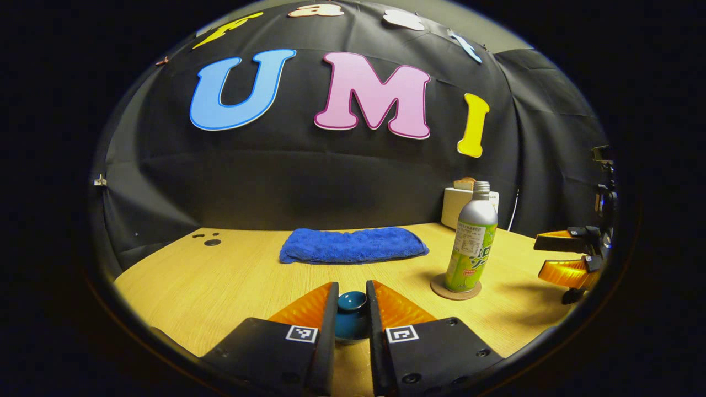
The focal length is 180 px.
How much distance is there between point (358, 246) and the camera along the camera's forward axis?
37.2 cm

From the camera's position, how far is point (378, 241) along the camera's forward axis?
408mm

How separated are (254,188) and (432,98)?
0.662 m

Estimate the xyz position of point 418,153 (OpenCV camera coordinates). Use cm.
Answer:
(21.4, -18.6, 50.6)

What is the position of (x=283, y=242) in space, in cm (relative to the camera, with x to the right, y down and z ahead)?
(-18.6, 11.7, 45.0)

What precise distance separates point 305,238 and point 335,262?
11.9 centimetres

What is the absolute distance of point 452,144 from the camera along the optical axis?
51.5cm

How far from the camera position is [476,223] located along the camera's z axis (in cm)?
19.3

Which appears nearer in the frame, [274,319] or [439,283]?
[274,319]

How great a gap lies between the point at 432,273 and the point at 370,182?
333 mm

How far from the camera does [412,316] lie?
3.17 inches

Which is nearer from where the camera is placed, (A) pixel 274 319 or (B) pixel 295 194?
(A) pixel 274 319

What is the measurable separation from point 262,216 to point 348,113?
16.81 inches

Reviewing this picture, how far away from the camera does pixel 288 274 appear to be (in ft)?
0.949

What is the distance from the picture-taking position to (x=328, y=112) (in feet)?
1.363

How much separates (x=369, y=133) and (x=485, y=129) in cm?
51.9

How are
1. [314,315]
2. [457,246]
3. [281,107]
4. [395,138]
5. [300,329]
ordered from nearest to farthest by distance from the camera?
[300,329]
[314,315]
[457,246]
[281,107]
[395,138]

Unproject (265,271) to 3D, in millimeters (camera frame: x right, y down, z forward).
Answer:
(-166, 145, 290)

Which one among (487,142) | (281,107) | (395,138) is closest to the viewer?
(281,107)

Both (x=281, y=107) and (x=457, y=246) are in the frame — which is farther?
(x=281, y=107)

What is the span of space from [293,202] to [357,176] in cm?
20.4

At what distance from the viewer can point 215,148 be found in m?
0.378

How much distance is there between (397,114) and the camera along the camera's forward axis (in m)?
0.446
